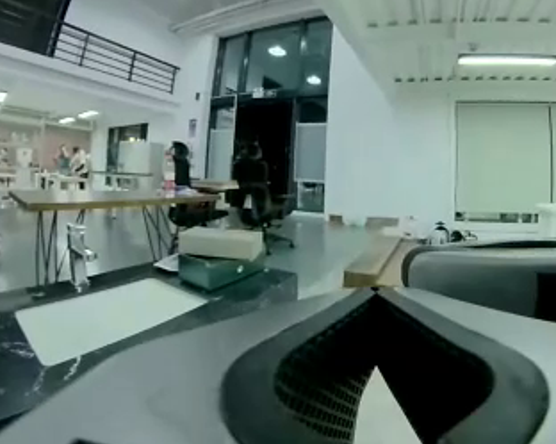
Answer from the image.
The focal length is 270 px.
Prompt: i need the depth for point (147, 195)
Response: 4.7 ft.

Prompt: For point (506, 84) and point (262, 22), whose distance to the camera is larger?
Response: Point (262, 22).

Prompt: Of point (182, 72) and point (451, 154), which one is farther from the camera?
Response: Point (182, 72).

Prompt: depth from camera for point (275, 95)
Response: 17.6 ft.

Prompt: What's the z-distance of point (400, 205) from the camera?
Response: 14.4 ft.

